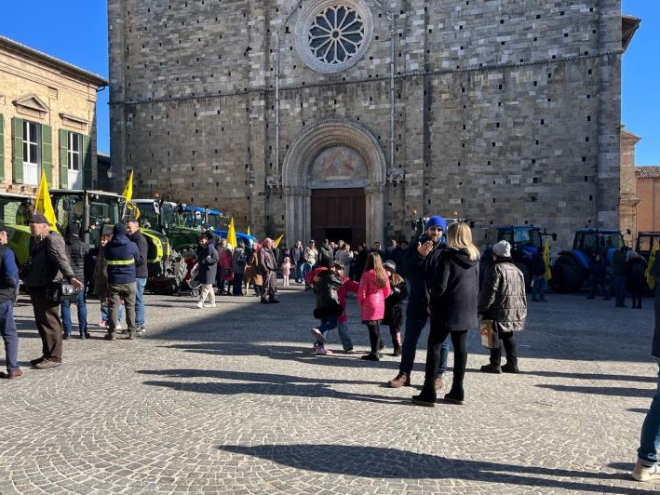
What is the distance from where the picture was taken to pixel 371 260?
6428mm

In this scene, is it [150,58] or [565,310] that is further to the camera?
[150,58]

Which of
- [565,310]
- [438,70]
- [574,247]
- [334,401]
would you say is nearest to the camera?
[334,401]

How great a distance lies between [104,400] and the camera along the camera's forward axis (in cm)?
449

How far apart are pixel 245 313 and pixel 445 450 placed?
7333 millimetres

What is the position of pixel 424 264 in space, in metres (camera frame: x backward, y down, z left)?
(-4.96, 0.16, -0.84)

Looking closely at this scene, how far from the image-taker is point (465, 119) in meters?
20.3

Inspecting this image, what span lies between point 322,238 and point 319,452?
19.2m

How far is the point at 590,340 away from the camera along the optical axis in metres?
8.12

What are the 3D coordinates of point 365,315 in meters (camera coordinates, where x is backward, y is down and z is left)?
(-6.33, 0.79, -0.40)

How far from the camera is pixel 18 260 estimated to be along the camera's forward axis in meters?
9.85

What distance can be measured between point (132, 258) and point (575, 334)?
21.9ft

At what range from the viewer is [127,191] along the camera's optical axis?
1272 centimetres

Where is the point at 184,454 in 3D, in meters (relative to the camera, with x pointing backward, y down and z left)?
(-3.37, 1.29, 0.90)

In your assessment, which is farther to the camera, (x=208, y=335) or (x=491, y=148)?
(x=491, y=148)

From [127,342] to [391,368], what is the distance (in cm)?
358

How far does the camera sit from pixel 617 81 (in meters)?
18.9

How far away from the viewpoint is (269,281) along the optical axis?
12045 mm

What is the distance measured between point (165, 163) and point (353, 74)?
8.79 m

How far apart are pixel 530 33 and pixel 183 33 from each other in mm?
13717

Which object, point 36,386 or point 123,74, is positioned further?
point 123,74

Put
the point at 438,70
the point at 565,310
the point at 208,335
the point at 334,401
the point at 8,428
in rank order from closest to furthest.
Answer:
the point at 8,428 < the point at 334,401 < the point at 208,335 < the point at 565,310 < the point at 438,70

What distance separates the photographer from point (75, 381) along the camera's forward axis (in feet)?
16.7
